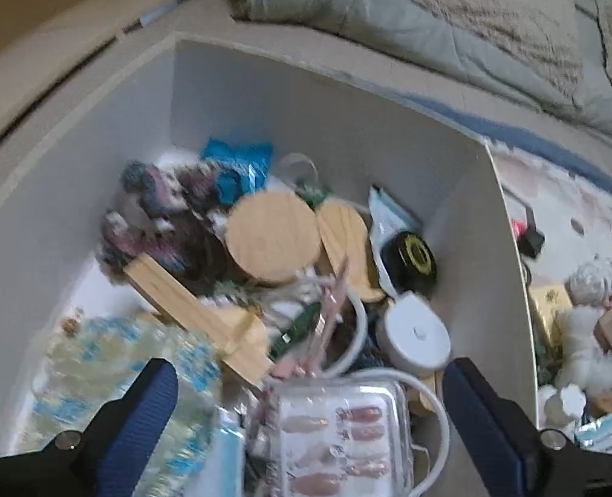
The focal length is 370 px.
- the wooden block at column 202, row 315 vs the white round case at column 416, row 336 farther: the white round case
- viewer distance to the white plush at column 583, row 333: 231 mm
- distance from camera to the floral pouch at column 117, row 381: 129 mm
- the spot at pixel column 338, row 147 vs the spot at pixel column 378, row 375 farther: the spot at pixel column 338, row 147
